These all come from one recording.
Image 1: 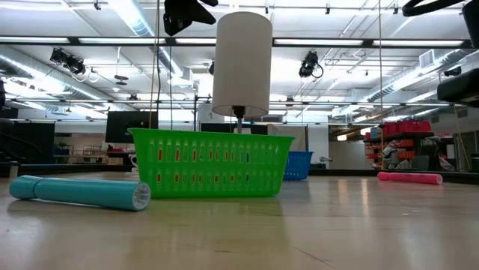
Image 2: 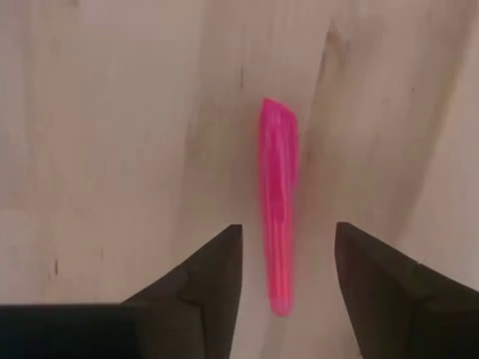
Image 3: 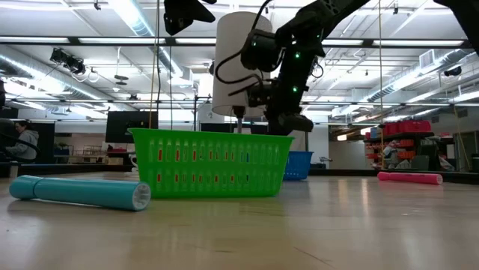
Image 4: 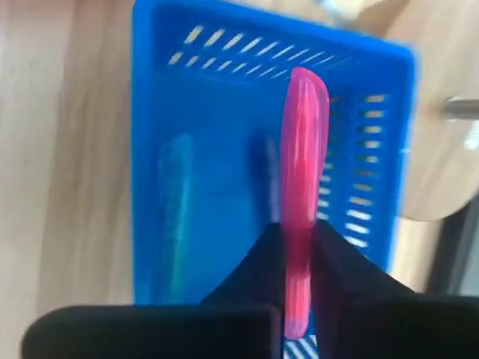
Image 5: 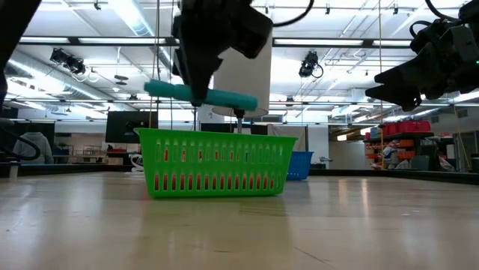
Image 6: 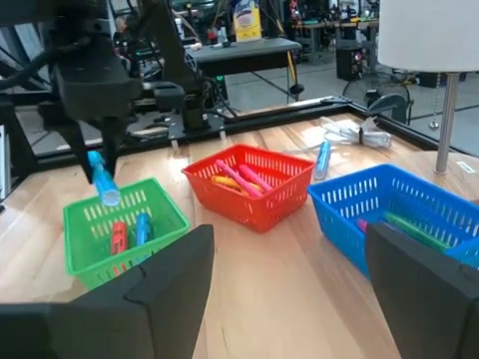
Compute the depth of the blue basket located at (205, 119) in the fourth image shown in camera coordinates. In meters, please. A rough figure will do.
about 0.16 meters
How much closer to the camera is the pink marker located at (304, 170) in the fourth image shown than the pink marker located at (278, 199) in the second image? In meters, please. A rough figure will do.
0.03 meters
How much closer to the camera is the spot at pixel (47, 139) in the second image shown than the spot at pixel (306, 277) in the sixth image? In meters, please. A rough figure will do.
0.17 meters
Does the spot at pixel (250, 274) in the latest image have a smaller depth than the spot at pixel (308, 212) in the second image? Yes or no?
no
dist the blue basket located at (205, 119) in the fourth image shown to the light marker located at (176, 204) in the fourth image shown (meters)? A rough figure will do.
about 0.04 meters
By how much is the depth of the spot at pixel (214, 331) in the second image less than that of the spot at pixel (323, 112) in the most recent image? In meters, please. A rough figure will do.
0.71 meters
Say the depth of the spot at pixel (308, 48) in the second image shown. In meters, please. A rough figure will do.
about 0.12 meters
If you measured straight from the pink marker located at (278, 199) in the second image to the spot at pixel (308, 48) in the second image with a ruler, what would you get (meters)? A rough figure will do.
about 0.06 meters
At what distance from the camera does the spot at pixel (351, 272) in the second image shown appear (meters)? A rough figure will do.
about 0.09 meters
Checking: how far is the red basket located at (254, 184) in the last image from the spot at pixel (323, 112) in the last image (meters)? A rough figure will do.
about 0.40 meters
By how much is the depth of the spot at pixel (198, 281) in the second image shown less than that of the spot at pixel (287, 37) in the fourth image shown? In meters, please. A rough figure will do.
0.05 meters
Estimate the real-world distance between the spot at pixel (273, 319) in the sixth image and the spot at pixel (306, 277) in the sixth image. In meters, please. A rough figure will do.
about 0.06 meters
